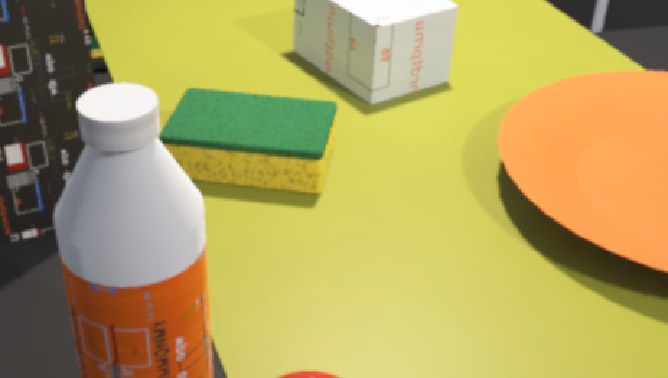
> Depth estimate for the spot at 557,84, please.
66.1 centimetres
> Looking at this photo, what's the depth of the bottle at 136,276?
34.3 centimetres
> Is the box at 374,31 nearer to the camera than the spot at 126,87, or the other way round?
The spot at 126,87
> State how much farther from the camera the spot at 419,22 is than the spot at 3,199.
15.8 centimetres
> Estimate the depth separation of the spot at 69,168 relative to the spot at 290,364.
6.8 centimetres
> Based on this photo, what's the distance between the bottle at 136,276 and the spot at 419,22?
38.1 centimetres
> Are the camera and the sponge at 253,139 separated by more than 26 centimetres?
Yes
